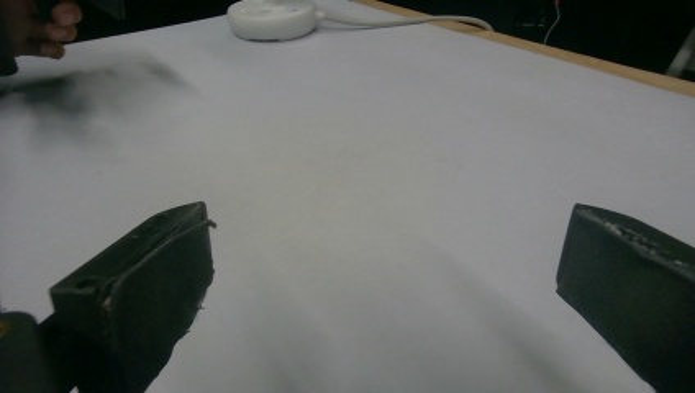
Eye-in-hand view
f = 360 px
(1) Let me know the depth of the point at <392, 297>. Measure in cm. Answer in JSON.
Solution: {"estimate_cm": 17.2}
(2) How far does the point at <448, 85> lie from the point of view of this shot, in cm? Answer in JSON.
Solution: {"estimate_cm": 34.7}
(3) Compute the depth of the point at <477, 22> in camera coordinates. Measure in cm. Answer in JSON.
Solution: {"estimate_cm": 52.3}
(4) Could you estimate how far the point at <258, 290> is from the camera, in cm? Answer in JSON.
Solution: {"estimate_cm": 17.5}
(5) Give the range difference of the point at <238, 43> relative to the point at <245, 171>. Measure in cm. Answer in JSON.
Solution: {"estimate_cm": 19.6}
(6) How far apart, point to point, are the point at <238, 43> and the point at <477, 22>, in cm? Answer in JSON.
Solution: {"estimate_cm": 34.4}
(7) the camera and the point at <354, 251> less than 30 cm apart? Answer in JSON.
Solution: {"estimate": true}
